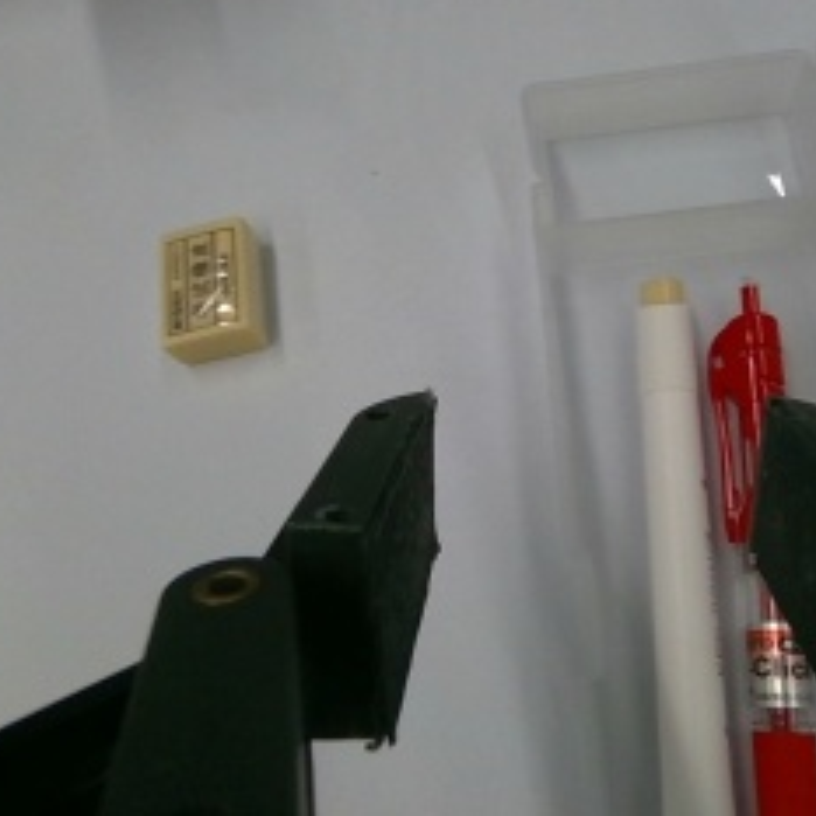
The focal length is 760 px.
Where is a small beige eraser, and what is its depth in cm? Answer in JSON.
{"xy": [215, 327], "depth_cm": 18.1}
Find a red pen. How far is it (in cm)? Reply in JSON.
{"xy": [747, 369], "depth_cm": 16.3}
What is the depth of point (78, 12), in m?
0.243
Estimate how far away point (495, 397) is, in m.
0.180
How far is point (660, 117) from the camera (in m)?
0.200
